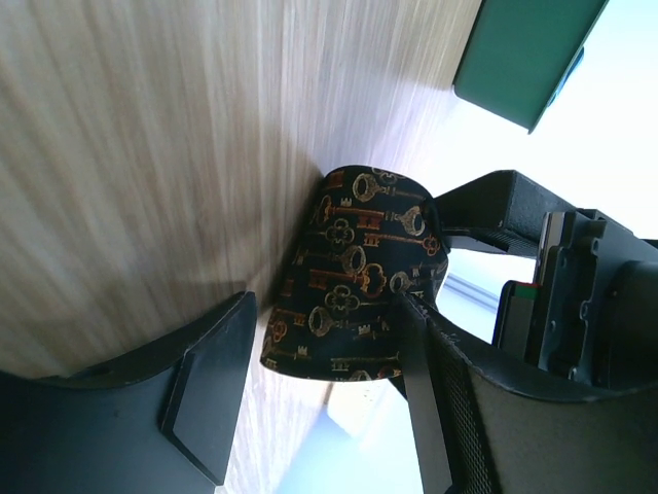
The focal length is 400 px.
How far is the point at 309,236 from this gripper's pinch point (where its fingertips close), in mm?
26

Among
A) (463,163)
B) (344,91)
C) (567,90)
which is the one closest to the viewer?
(344,91)

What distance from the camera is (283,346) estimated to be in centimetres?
14.5

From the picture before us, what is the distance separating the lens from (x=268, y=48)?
9.5 centimetres

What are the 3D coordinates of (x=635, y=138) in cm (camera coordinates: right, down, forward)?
(45.7, -16.2, 59.6)

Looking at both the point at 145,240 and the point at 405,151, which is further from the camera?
the point at 405,151

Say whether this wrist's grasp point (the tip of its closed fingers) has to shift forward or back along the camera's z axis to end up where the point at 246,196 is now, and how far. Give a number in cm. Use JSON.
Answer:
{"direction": "back", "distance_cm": 3.1}

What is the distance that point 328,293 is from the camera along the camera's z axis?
14.6 cm

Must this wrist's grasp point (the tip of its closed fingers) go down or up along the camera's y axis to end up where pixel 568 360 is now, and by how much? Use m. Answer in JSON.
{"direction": "down", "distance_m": 0.018}

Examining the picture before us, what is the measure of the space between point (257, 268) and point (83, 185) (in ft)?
0.290

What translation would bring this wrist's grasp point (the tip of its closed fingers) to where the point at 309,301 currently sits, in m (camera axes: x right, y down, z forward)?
(-0.005, 0.002, 0.000)

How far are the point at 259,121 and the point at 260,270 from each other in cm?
6.5

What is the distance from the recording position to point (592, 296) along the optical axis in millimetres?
127

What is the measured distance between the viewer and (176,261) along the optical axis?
101 millimetres

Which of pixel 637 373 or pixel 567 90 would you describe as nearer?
pixel 637 373

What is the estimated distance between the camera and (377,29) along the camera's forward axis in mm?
150

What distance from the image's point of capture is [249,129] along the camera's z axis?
10.4 centimetres

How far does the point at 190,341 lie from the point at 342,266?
6.8 centimetres

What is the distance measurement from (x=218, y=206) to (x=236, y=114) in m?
0.025

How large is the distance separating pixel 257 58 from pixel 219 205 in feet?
0.125

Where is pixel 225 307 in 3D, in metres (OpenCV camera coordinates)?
(-0.030, 0.017, 0.116)

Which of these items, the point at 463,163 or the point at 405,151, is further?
the point at 463,163

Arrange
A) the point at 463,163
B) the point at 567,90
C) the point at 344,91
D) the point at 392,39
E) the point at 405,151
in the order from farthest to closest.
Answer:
the point at 463,163
the point at 567,90
the point at 405,151
the point at 392,39
the point at 344,91

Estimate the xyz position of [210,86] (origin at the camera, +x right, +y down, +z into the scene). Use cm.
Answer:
(-2.5, -3.3, 8.3)

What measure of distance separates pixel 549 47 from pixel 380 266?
283mm

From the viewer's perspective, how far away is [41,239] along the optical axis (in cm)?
6.4

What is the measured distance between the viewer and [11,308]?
65mm
